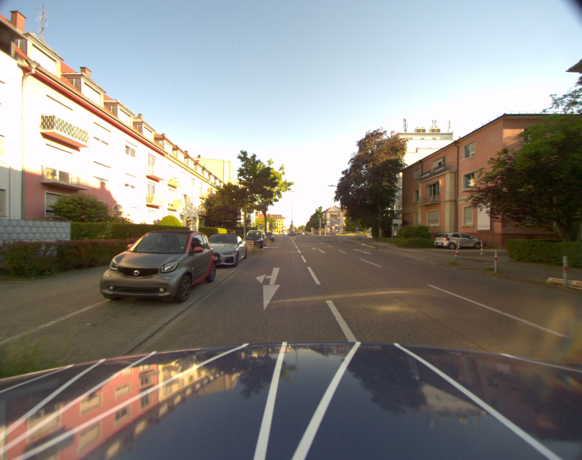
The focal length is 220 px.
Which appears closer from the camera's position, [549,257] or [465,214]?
[549,257]

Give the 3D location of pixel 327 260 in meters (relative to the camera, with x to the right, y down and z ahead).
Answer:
(2.02, 1.71, 12.31)

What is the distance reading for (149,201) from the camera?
863 inches

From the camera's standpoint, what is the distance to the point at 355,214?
38.1 meters

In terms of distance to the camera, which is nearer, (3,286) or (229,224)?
(3,286)

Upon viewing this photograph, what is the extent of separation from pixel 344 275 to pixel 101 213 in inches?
586

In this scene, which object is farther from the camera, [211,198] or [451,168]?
[211,198]

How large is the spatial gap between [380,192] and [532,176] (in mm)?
20336

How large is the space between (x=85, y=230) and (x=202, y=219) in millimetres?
25872

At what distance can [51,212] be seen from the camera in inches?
517

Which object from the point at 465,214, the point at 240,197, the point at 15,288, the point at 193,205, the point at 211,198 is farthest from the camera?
the point at 211,198

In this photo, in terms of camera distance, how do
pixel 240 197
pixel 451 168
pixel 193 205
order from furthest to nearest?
pixel 193 205 → pixel 451 168 → pixel 240 197

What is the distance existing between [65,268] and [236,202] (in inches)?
414

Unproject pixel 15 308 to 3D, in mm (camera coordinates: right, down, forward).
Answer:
(-5674, 1615, 4275)

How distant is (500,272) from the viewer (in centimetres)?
957

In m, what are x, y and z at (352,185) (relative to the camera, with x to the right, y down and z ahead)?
(9.44, -6.90, 34.18)

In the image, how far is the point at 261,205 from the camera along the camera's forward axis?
2926 cm

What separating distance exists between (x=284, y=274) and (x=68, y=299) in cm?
609

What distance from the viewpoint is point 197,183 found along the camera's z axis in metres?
34.3

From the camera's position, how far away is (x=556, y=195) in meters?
9.81

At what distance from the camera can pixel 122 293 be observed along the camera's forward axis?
4.11m

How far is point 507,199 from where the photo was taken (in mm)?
10543

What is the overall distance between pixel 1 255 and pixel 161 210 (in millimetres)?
20084
